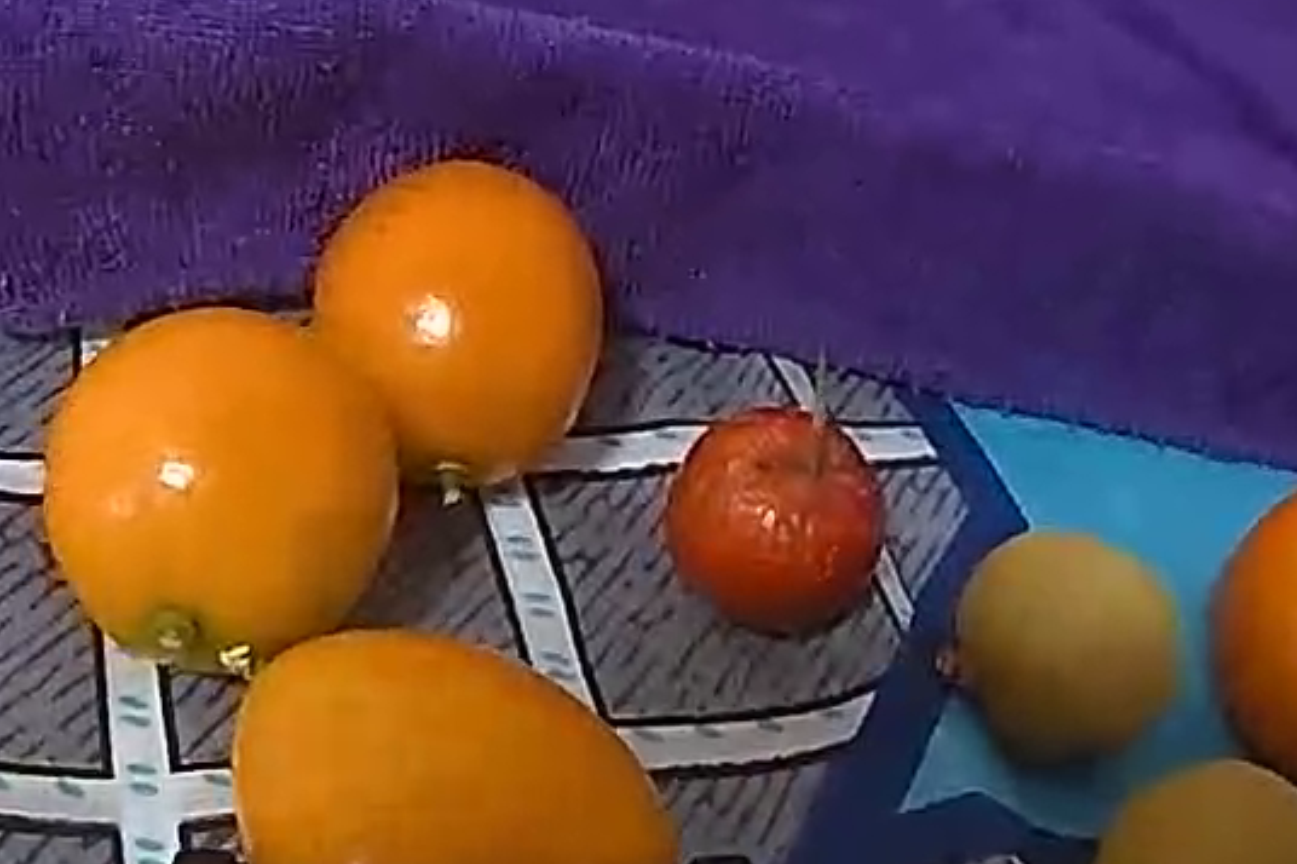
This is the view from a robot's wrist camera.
In the camera view, does sliding the small red fruit at (x=777, y=516) away from the oval orange fruit at (x=456, y=843) mean moving it right or left?
right
If fog creeps into the image from the top edge, which of the oval orange fruit at (x=456, y=843) or the small red fruit at (x=777, y=516) is swallowed first?
the small red fruit
If you numbered the oval orange fruit at (x=456, y=843) and the small red fruit at (x=777, y=516) from right to left, which would get number 1: the oval orange fruit at (x=456, y=843) or the small red fruit at (x=777, y=516)?
the small red fruit
